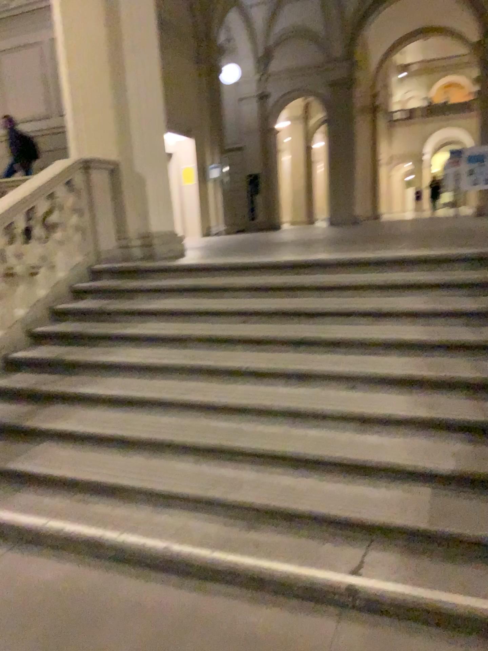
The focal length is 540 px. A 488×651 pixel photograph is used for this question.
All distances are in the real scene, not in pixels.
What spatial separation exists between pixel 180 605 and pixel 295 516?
0.70m

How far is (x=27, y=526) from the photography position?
294 cm

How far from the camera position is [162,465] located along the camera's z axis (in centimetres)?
303

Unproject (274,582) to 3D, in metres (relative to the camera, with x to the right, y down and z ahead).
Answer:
(0.14, 1.19, 2.44)

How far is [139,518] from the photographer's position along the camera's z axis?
2.85m

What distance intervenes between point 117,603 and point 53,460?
3.60ft

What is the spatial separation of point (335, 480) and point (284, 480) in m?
0.26

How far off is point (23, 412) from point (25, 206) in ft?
6.16

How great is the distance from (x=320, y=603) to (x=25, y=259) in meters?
3.59

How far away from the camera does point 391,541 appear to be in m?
2.48

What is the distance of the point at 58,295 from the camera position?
4.93m

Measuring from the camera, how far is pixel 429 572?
2.28 metres

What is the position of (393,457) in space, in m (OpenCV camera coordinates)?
(0.78, 0.72, 2.77)

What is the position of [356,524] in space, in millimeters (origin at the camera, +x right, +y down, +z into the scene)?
(542, 986, 2588)

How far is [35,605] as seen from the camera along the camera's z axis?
2.44 metres

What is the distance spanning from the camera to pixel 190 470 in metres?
2.97

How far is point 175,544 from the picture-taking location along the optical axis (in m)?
2.64
